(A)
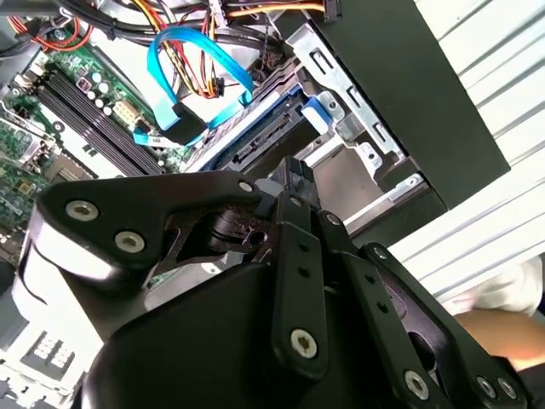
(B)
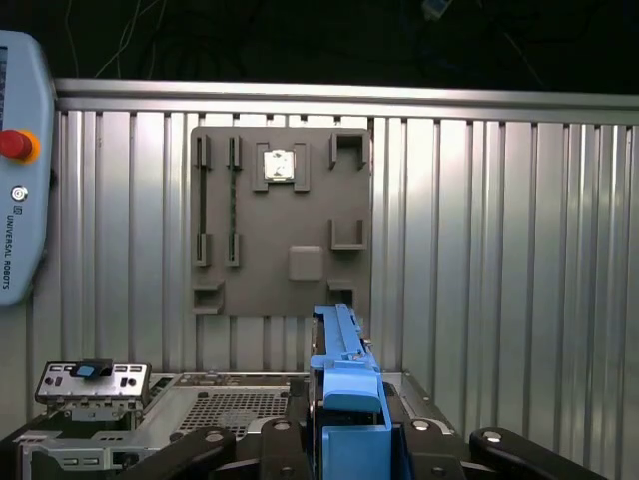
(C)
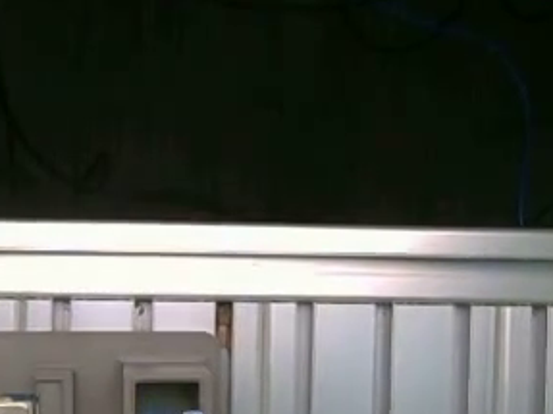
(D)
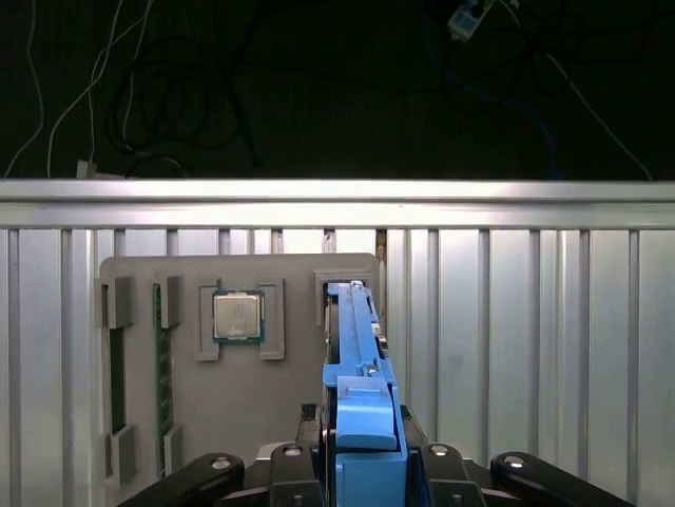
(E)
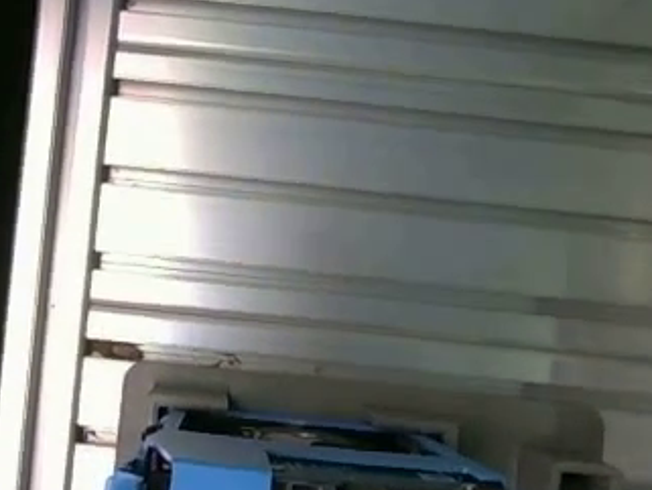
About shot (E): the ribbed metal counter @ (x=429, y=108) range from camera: 381 mm
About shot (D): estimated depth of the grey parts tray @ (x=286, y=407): 311 mm
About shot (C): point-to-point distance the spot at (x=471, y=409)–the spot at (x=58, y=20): 995 mm
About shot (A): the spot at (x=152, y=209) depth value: 83 mm
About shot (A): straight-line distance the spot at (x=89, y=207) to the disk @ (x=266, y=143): 124 mm
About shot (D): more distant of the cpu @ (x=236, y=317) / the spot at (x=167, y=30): The spot at (x=167, y=30)
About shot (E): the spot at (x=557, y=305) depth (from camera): 382 mm
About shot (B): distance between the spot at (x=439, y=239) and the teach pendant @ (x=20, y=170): 474 mm
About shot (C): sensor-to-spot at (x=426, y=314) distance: 392 mm
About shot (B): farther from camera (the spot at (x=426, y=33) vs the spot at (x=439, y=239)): The spot at (x=426, y=33)
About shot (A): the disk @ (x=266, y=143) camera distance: 186 mm
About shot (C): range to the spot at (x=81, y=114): 1188 mm
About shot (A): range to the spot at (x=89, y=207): 73 mm
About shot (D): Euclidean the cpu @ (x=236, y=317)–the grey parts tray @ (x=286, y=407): 78 mm
